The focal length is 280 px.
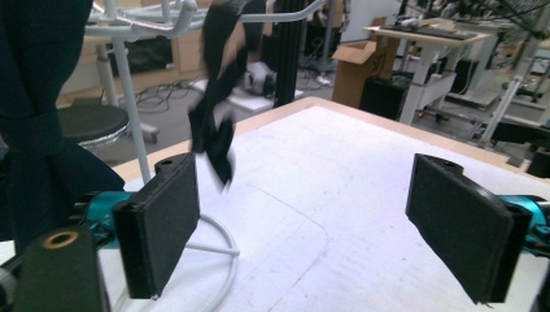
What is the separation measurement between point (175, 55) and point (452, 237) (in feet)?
9.501

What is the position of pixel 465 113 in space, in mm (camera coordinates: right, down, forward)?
(1665, -369, 2452)

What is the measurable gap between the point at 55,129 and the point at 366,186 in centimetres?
35.2

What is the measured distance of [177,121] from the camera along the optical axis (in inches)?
78.79

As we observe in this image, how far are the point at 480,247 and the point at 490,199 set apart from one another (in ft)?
0.038

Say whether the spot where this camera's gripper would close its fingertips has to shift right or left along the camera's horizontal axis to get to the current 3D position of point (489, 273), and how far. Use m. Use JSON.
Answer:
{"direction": "right", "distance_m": 0.039}

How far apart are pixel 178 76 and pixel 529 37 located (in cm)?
261.8

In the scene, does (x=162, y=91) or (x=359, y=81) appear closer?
(x=359, y=81)

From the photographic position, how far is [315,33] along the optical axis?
3.432m

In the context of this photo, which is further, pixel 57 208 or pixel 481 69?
pixel 481 69

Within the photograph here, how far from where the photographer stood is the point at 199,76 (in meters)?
2.873

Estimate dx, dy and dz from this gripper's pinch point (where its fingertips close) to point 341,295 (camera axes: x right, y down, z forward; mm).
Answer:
(48, 112, 127)

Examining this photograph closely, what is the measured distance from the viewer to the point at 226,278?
9.70 inches

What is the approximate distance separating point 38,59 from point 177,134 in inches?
72.35

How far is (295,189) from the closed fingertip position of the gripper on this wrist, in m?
0.257

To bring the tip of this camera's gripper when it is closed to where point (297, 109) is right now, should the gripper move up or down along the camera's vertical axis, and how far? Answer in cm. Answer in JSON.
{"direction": "up", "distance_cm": 11.5}

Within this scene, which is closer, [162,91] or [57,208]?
[57,208]

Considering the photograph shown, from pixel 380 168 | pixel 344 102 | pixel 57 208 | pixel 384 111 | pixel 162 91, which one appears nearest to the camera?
pixel 57 208

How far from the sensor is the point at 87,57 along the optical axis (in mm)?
1641

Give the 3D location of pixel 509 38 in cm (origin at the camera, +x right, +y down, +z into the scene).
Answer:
(124.4, -62.4, 148.6)

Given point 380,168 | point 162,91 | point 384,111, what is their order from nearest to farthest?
point 380,168, point 384,111, point 162,91

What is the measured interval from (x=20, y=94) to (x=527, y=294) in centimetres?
38.2

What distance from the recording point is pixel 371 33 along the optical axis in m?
1.841

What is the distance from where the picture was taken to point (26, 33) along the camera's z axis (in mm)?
83

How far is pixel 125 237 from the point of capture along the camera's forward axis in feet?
0.226

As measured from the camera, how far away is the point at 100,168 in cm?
11.4

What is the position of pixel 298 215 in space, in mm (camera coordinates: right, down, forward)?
(27, 68, 325)
